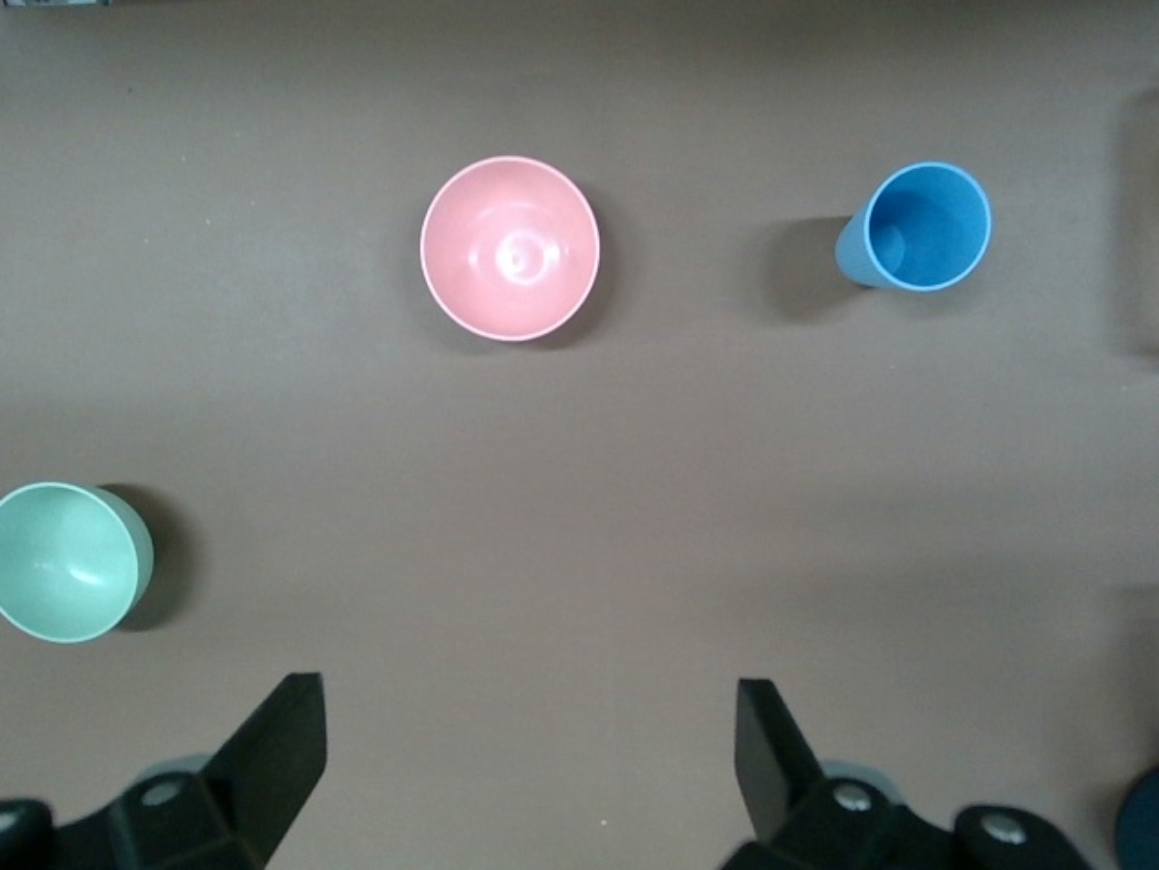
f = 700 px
0.2 m wide hole, the pink bowl @ <509, 245> pass or not
Reply YES or NO.
YES
